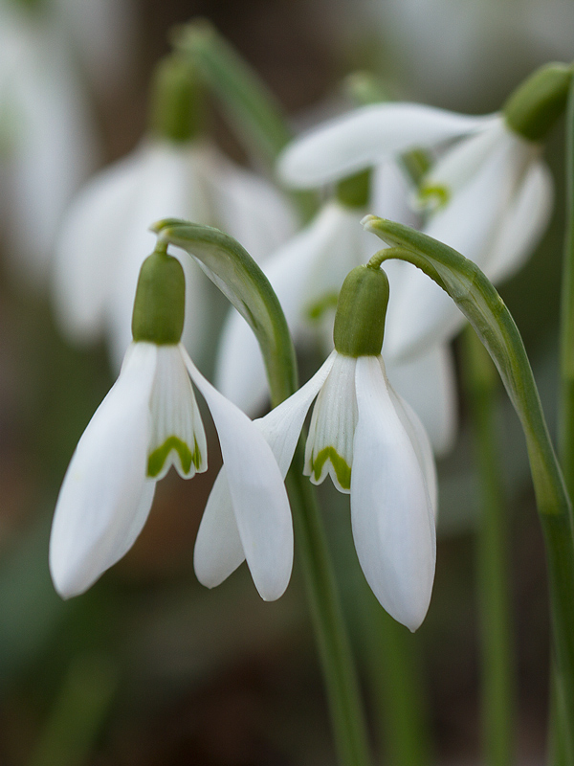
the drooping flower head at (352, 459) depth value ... 111 millimeters.
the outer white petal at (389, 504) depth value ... 104 millimeters.
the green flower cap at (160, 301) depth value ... 109 millimeters.
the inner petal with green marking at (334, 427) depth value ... 111 millimeters.
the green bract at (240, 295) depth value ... 112 millimeters.
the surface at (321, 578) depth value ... 120 millimeters.
